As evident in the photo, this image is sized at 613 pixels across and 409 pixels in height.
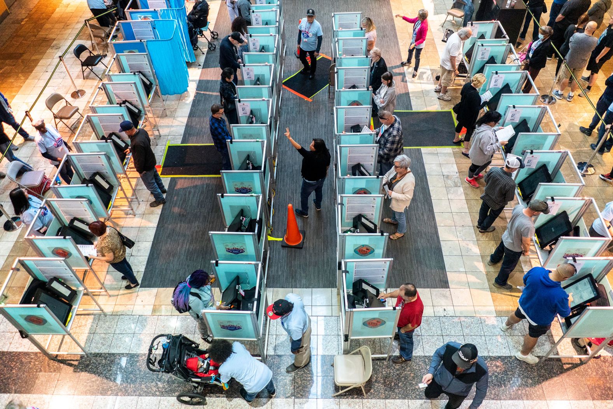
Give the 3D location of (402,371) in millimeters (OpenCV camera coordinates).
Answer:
(1186, 2064, 5383)

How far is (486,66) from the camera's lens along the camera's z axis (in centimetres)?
828

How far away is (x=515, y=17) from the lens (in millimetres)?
10047

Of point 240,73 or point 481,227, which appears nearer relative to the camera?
point 481,227

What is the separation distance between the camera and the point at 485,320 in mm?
5848

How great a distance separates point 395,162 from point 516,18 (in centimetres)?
671

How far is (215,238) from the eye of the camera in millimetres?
5434

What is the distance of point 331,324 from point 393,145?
2.91m

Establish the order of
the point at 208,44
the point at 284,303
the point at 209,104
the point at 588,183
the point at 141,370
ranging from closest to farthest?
the point at 284,303 < the point at 141,370 < the point at 588,183 < the point at 209,104 < the point at 208,44

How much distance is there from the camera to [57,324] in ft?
17.0

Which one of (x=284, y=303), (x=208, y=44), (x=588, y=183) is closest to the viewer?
(x=284, y=303)

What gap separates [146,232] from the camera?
23.3ft

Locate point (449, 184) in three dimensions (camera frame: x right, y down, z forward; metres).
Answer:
(2.51, -0.35, 7.66)

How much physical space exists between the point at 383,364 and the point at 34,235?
502cm

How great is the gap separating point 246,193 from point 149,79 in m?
4.08

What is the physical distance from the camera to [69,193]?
6.25 metres

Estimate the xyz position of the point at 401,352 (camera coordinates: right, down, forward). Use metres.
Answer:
(1.17, 1.83, 5.37)

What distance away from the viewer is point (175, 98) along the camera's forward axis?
9656 mm

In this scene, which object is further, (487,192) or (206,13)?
(206,13)

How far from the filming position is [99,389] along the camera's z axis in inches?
210

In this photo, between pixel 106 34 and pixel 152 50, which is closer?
pixel 152 50

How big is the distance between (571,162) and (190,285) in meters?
5.51

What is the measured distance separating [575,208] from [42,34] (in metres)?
13.4
